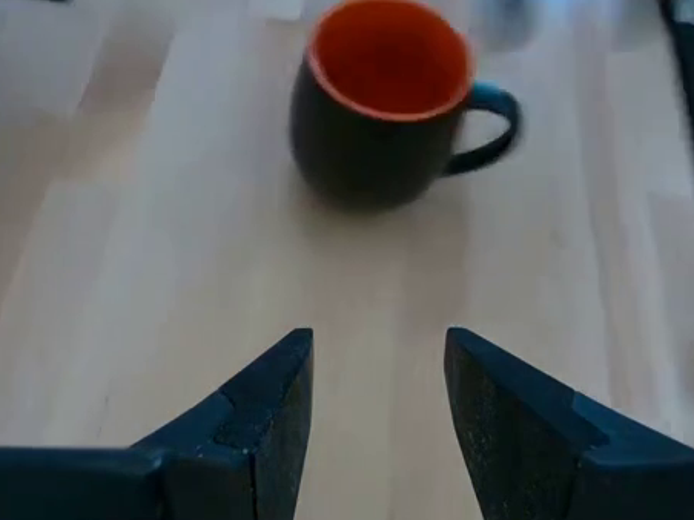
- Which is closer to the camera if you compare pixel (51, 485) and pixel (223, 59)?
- Pixel (51, 485)
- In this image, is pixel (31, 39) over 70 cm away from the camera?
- No
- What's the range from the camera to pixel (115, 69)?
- Around 35.5 cm
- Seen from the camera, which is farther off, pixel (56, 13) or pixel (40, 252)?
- Pixel (56, 13)
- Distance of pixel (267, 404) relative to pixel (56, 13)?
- Around 41.9 cm
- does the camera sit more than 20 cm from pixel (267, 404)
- No
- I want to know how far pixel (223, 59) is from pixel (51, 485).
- Around 38.4 cm
